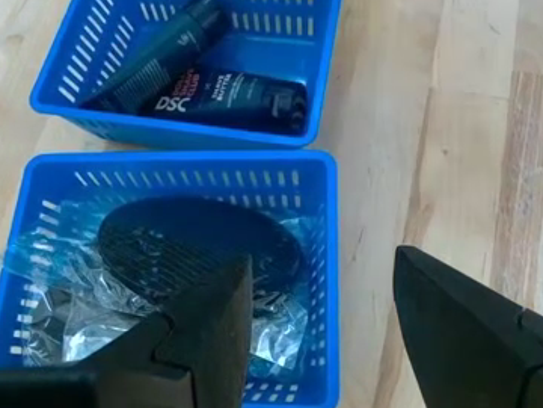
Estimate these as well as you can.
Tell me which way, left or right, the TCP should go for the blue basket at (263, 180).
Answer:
It's left for the blue basket at (263, 180).
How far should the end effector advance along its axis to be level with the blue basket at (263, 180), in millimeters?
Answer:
Roughly 129 mm.
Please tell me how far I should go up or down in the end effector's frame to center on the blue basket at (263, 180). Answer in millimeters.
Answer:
Move the gripper 27 mm down.
